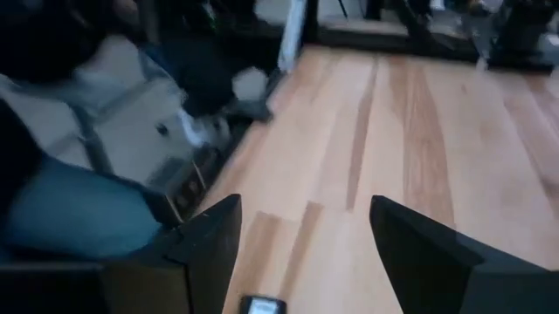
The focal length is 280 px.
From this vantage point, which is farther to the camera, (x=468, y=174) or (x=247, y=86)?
(x=247, y=86)

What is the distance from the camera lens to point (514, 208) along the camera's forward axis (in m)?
0.265

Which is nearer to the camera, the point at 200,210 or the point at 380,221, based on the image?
the point at 380,221

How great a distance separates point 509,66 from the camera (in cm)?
46.7

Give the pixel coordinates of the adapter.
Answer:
(262,306)

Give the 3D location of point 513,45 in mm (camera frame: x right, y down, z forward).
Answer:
(379, -183, 458)

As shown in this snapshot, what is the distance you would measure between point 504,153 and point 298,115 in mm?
247

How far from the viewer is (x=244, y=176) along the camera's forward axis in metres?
0.309

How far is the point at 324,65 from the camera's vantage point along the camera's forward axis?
0.502 m

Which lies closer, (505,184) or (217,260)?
(217,260)

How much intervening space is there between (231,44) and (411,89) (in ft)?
1.256

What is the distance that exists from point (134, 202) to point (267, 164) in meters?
0.139

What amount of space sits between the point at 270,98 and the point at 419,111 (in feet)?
0.692

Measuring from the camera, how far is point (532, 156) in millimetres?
316

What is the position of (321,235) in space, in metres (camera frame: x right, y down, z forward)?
(0.037, 0.069, 0.253)

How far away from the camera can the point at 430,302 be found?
7.1 centimetres

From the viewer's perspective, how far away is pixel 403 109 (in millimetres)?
394

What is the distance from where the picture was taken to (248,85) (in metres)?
0.460
